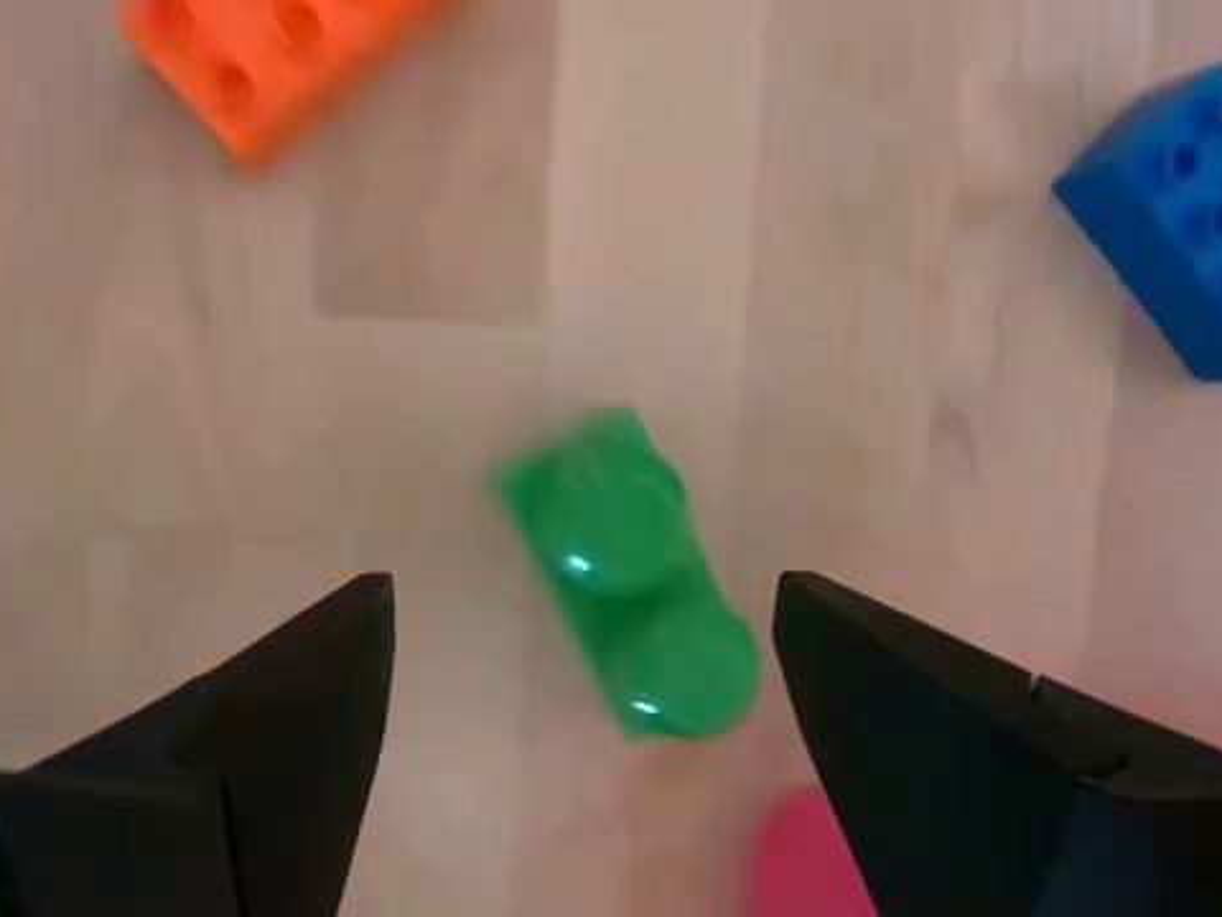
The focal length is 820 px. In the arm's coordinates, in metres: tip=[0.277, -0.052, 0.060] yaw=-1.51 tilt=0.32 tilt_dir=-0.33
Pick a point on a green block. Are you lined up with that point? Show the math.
Green block: pixel (622, 604)
Spot straight below the gripper: (533, 548)
Gap right in the picture: about 0.015 m
Gap up in the picture: about -0.010 m
Picture right, in the arm's axes = (cos(yaw), sin(yaw)) = (cos(-1.51), sin(-1.51)) = (0.061, -0.998)
Picture up, in the arm's axes = (-sin(yaw), cos(yaw)) = (0.998, 0.061)
Move = gap right * picture right + gap up * picture up = 0.015 * (0.061, -0.998) + (-0.010) * (0.998, 0.061) = (-0.009, -0.016) m
Goal = tip + move = (0.277, -0.052) + (-0.009, -0.016) = (0.268, -0.068) m
Distance to move = sqrt((-0.009)^2 + (-0.016)^2) = 0.018 m
Lined up (within 0.02 m)? 0.018 < 0.02, so yes
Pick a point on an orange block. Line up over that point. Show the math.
Orange block: pixel (278, 52)
Spot straight below the gripper: (533, 548)
Gap right in the picture: about -0.046 m
Gap up in the picture: about 0.089 m
Picture right, in the arm's axes = (cos(yaw), sin(yaw)) = (cos(-1.51), sin(-1.51)) = (0.061, -0.998)
Picture up, in the arm's axes = (-sin(yaw), cos(yaw)) = (0.998, 0.061)
Move = gap right * picture right + gap up * picture up = -0.046 * (0.061, -0.998) + 0.089 * (0.998, 0.061) = (0.086, 0.051) m
Goal = tip + move = (0.277, -0.052) + (0.086, 0.051) = (0.363, -0.001) m
Distance to move = sqrt(0.086^2 + 0.051^2) = 0.100 m
Lined up before the move (within 0.02 m)? 0.100 >= 0.02, so no
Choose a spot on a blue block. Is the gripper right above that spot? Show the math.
Blue block: pixel (1207, 217)
Spot straight below the gripper: (533, 548)
Gap right in the picture: about 0.144 m
Gap up in the picture: about 0.065 m
Picture right, in the arm's axes = (cos(yaw), sin(yaw)) = (cos(-1.51), sin(-1.51)) = (0.061, -0.998)
Picture up, in the arm's axes = (-sin(yaw), cos(yaw)) = (0.998, 0.061)
Move = gap right * picture right + gap up * picture up = 0.144 * (0.061, -0.998) + 0.065 * (0.998, 0.061) = (0.074, -0.140) m
Goal = tip + move = (0.277, -0.052) + (0.074, -0.140) = (0.351, -0.192) m
Distance to move = sqrt(0.074^2 + (-0.140)^2) = 0.158 m
Lined up (within 0.02 m)? 0.158 >= 0.02, so no
